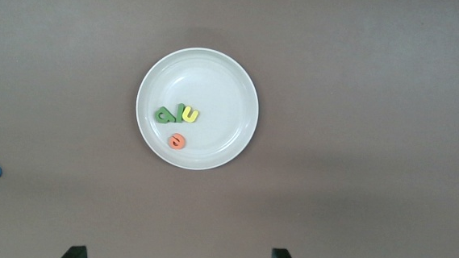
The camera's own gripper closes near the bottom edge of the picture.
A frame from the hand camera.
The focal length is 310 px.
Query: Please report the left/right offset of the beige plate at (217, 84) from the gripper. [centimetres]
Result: Just about 3.8 centimetres right.
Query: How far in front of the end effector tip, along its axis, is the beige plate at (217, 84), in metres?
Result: Something like 0.369 metres.
